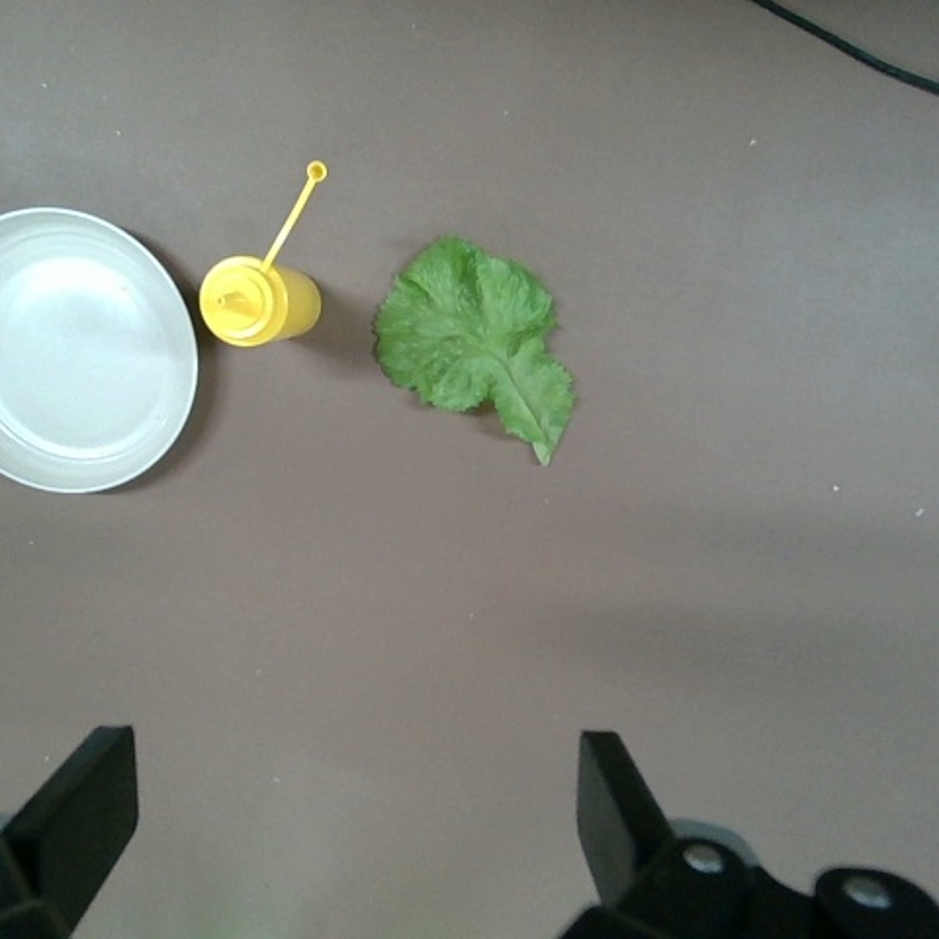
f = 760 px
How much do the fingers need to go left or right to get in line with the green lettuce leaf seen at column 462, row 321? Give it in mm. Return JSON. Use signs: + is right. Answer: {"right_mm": 48}
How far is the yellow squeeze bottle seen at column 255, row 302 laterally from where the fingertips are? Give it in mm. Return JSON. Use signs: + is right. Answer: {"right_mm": -69}
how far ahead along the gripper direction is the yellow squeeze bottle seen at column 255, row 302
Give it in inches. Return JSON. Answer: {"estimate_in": 9.6}
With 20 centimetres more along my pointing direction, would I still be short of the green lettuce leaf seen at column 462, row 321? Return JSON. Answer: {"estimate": true}
